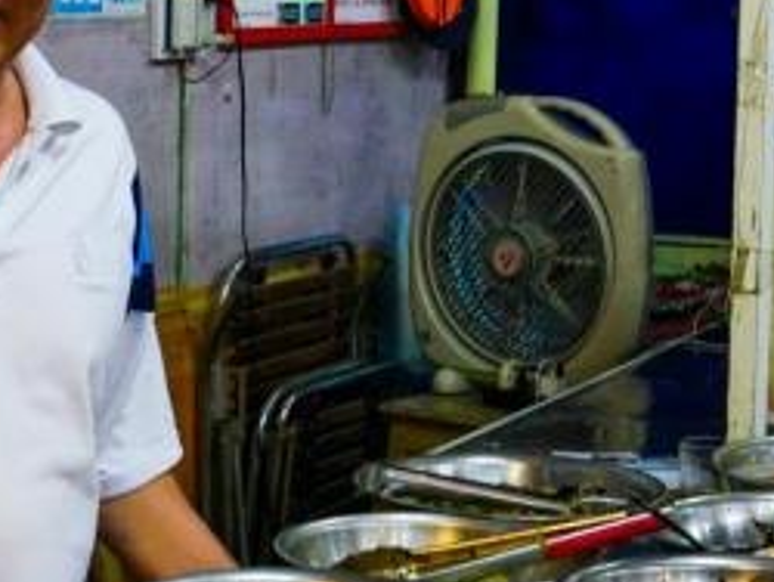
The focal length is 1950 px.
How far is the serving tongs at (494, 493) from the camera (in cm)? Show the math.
Edges: (358, 477), (628, 510)
Actual size ≈ 36.1 cm
Size in pixels = √((628 − 358)² + (510 − 477)²) = 272 px
Depth = focal length × actual size ÷ size in pixels = 1950 × 36.1 ÷ 272 = 258.8 cm
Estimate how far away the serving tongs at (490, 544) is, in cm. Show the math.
Edges: (335, 564), (622, 518)
Actual size ≈ 34.3 cm
Size in pixels = √((622 − 335)² + (564 − 518)²) = 291 px
Depth = focal length × actual size ÷ size in pixels = 1950 × 34.3 ÷ 291 = 229.8 cm
